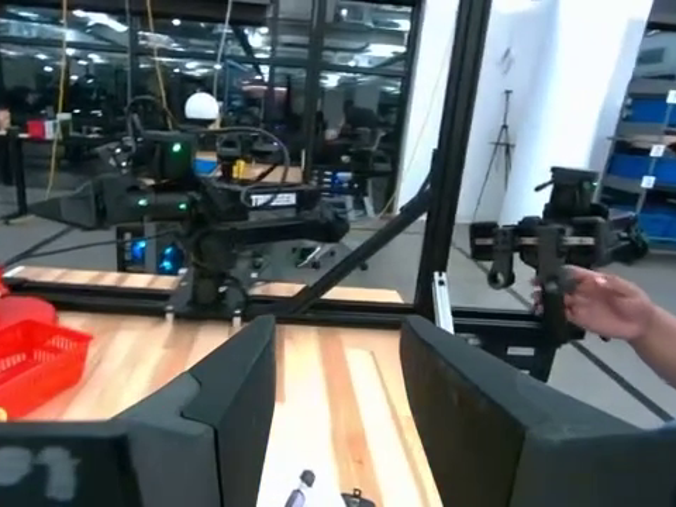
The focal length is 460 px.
1. Give the 3D distance separating pixel [282, 113] and pixel [365, 416]. Give it in mm.
About 3795 mm.
2. Verify: pixel [662, 275] has smaller depth from the camera than pixel [296, 302]. (yes/no)
No.
3. farther from camera: pixel [48, 175] or pixel [365, 416]?
Pixel [48, 175].
4. farther from camera: pixel [473, 413] or pixel [282, 113]?
Pixel [282, 113].
5. For this image, determine the depth of pixel [444, 359]. Give it in mm.
About 82 mm.
